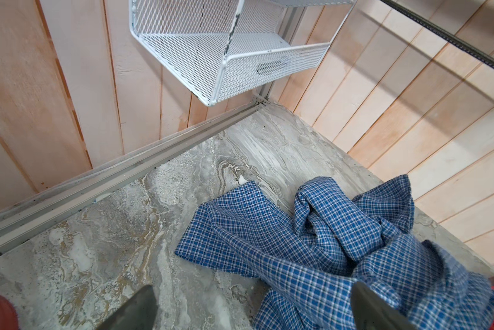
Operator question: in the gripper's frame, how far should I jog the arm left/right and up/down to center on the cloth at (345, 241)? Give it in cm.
Right by 11 cm, then down by 8 cm.
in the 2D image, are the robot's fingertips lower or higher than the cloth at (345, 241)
Lower.
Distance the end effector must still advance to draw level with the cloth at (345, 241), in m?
0.12 m.
